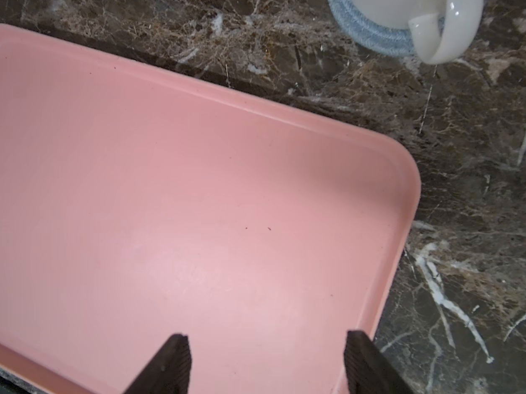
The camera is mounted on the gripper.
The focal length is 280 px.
Question: sideways + vertical offset from gripper axis to the blue-grey coaster located at (390,41)
Answer: right: 8.6 centimeters; up: 8.4 centimeters

Question: How far is the blue-grey coaster located at (390,41) in front of your fingers, counting only the direction they point?
Answer: 15.2 centimeters

